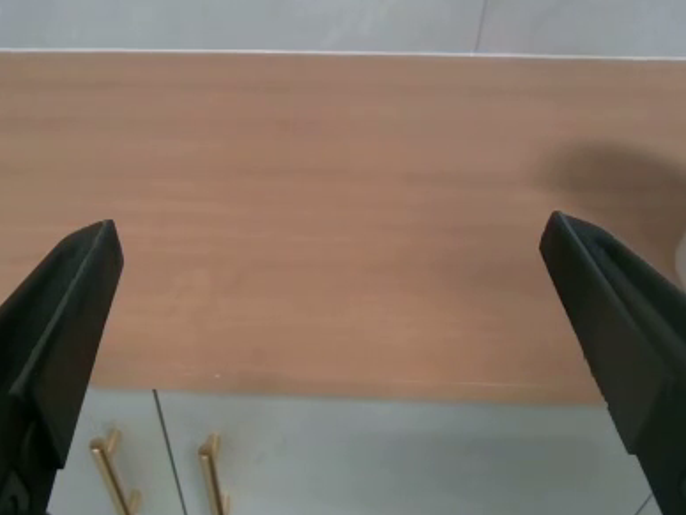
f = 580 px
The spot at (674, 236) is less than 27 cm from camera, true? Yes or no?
no
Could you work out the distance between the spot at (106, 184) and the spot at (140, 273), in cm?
Looks like 14.3 cm.
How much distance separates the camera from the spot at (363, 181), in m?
It's 0.565 m away.
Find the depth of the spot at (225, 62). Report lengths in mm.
Depth: 789 mm.
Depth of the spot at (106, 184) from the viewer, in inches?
The depth is 21.1 in.
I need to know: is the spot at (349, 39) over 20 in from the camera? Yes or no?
yes
